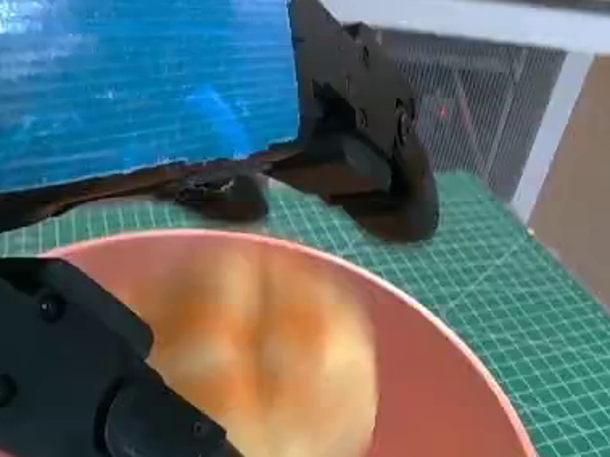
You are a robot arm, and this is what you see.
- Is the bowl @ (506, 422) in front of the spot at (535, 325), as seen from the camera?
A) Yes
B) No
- A
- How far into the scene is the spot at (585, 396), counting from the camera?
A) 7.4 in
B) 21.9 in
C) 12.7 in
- C
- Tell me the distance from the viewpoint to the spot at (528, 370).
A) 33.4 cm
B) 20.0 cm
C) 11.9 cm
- A
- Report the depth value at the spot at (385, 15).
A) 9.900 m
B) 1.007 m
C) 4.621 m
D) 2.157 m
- B
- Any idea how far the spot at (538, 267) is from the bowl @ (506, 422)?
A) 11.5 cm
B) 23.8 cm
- B
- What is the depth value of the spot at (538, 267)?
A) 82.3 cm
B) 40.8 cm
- B
